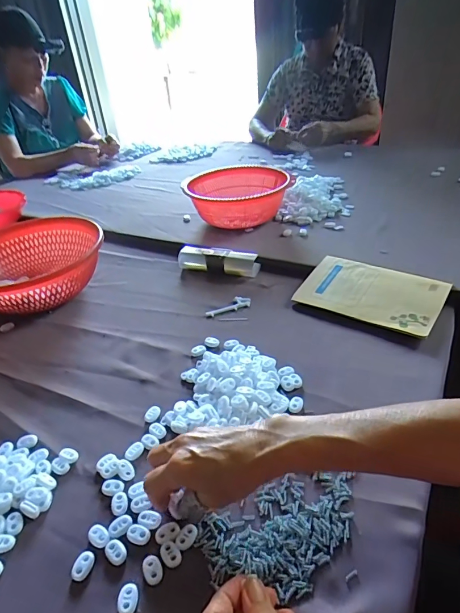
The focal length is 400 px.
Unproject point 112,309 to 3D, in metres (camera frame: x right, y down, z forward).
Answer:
(-0.208, 0.005, 0.717)

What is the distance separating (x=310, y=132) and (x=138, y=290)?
1.022 m

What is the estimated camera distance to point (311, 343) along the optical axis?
0.597 m

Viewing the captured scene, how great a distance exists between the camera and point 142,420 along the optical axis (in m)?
0.487

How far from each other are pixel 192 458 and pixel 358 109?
5.252 ft

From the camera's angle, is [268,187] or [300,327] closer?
[300,327]

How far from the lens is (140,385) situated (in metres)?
0.545

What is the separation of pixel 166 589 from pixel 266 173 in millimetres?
881

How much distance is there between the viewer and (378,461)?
320mm

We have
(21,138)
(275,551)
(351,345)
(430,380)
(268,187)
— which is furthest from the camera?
(21,138)

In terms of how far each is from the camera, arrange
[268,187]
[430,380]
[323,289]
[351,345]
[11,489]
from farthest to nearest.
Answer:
[268,187] → [323,289] → [351,345] → [430,380] → [11,489]

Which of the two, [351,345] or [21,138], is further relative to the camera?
[21,138]

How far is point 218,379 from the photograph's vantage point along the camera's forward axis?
1.674 feet

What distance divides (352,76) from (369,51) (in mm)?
112

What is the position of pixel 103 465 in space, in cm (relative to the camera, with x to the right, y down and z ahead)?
(-13.6, 17.1, 43.4)

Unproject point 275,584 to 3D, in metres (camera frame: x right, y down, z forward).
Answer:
(0.037, 0.225, 0.328)

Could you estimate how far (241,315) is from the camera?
667 millimetres

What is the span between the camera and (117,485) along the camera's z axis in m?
0.413

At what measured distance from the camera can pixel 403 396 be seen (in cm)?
48.2

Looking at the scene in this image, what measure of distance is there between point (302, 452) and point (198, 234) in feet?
2.232

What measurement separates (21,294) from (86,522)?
39.3 centimetres

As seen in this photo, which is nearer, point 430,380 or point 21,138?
point 430,380

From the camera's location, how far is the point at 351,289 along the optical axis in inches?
26.10
